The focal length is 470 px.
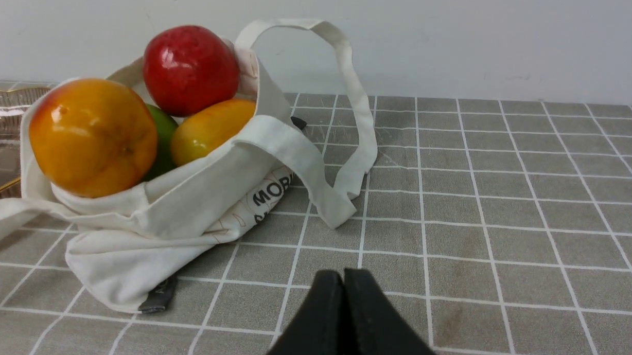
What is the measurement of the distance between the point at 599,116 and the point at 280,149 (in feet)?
1.388

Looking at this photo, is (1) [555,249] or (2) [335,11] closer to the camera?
(1) [555,249]

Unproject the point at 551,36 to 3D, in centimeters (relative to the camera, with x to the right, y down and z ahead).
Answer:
(26.4, -15.8, 52.6)

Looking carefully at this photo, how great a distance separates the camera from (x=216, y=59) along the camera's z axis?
1.245ft

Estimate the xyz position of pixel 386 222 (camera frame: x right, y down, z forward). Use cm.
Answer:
(5.9, 3.7, 38.7)

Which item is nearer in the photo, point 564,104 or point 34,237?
point 34,237

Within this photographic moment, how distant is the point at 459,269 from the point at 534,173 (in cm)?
16.3

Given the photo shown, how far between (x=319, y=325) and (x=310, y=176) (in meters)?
0.252

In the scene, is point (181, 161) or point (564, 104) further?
point (564, 104)

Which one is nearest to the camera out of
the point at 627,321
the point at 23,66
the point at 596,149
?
the point at 627,321

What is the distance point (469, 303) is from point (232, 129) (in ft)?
0.702

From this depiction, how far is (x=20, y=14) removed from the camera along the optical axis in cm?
57.9

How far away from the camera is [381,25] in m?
0.541

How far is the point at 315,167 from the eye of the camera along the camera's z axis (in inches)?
13.52

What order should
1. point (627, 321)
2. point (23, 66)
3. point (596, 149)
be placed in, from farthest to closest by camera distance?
point (23, 66), point (596, 149), point (627, 321)

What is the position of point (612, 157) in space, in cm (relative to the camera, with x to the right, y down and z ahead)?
(30.0, -2.1, 47.3)

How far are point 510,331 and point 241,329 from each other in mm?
172

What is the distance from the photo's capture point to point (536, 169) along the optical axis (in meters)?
0.452

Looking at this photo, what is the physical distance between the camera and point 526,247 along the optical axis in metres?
0.362

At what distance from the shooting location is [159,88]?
1.218 feet

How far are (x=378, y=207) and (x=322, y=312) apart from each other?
31.1 centimetres

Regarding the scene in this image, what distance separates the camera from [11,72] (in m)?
0.633

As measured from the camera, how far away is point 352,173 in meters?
0.440
